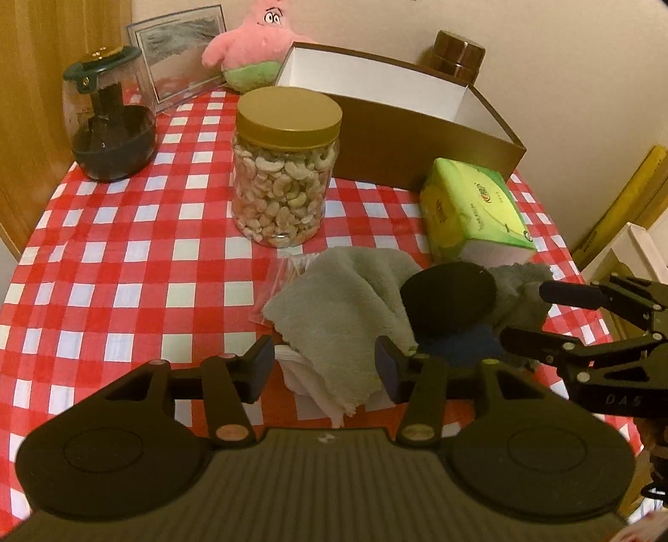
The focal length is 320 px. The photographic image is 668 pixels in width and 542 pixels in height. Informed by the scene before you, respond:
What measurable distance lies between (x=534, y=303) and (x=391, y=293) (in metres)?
0.13

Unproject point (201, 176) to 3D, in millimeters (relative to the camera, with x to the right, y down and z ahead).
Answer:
(-169, -120, 369)

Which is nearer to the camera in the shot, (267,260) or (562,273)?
(267,260)

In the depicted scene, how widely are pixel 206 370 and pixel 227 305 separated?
0.20 meters

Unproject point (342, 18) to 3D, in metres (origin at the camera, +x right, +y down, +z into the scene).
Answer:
(0.021, -0.531, 0.513)

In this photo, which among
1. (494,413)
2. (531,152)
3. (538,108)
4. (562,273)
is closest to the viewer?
(494,413)

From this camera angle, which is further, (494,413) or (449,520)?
(494,413)

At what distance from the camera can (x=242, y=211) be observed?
1.001ft

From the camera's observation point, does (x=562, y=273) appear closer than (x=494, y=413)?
No

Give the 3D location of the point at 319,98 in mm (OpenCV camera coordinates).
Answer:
(-13, -160, 265)

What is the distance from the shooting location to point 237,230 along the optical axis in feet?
1.08

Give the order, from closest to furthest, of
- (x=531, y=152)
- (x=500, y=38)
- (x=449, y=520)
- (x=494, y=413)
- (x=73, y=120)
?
(x=449, y=520), (x=494, y=413), (x=73, y=120), (x=500, y=38), (x=531, y=152)

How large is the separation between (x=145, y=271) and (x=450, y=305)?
11.29 inches

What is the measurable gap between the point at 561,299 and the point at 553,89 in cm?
86.5

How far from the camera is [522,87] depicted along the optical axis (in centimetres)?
66.8

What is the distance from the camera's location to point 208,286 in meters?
0.28

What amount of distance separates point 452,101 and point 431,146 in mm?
271

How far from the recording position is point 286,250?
13.01 inches

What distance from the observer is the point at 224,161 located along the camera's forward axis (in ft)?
1.30

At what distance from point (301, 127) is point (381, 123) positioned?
0.496 feet

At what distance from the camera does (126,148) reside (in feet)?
1.00

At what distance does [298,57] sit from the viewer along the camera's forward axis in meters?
0.47

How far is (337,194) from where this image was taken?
395mm
